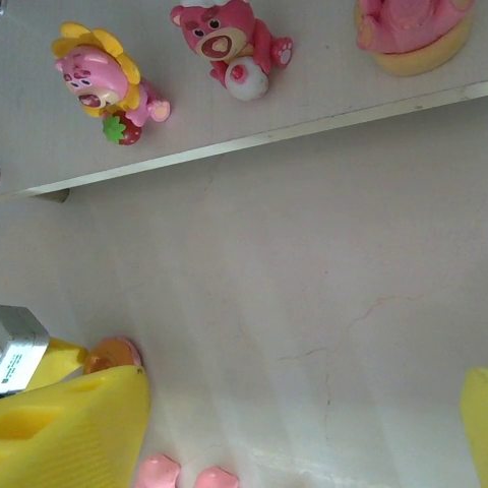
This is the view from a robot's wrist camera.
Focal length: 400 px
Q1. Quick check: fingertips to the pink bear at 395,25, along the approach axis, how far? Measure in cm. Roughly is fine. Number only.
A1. 12

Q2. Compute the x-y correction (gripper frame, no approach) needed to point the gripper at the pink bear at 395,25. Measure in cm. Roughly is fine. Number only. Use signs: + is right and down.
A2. (+4, -8)

